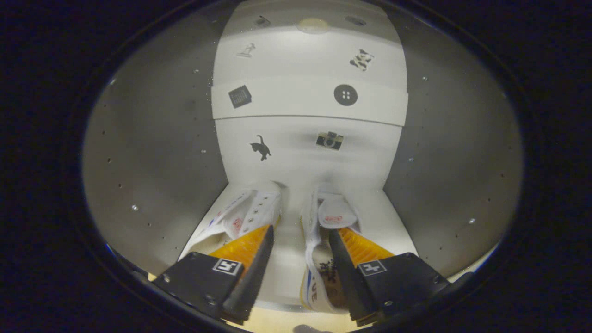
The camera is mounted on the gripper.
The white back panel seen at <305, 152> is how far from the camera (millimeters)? 247
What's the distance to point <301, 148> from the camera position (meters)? 0.243
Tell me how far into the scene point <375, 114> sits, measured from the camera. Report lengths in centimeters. 20.5
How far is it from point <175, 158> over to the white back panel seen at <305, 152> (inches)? 8.0
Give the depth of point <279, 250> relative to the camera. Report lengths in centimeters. 14.9
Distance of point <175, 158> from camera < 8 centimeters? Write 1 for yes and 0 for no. 0
